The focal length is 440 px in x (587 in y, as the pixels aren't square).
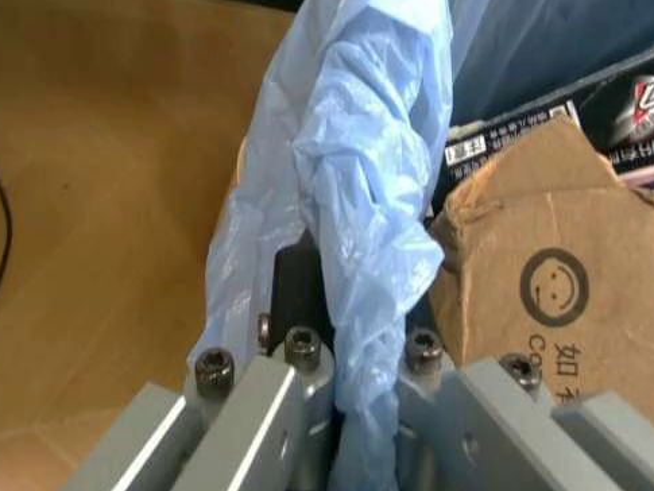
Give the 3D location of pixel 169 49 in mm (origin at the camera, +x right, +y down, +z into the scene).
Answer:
(-404, -376, 1086)

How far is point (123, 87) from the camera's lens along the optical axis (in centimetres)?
98.8

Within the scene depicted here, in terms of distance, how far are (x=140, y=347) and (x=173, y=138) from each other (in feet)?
1.26

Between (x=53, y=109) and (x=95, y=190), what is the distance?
16.2cm

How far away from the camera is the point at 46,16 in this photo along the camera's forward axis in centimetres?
94.4

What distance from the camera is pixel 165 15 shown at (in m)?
1.11

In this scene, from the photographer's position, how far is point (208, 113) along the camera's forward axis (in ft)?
3.55

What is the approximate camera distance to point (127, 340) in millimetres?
829

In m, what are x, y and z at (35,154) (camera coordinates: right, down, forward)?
(-0.590, -0.138, 0.843)

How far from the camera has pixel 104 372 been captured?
793 mm

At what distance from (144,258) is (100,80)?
34.1 cm

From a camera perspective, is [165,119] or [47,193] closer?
[47,193]

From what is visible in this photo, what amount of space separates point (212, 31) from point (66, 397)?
2.574 ft

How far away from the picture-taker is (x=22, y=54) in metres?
0.89

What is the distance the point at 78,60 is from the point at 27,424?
598mm

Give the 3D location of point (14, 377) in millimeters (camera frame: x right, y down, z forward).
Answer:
(-540, 170, 720)

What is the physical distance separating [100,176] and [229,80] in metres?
0.40

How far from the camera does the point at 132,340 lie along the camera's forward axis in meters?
0.83

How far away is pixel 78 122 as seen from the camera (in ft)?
2.98
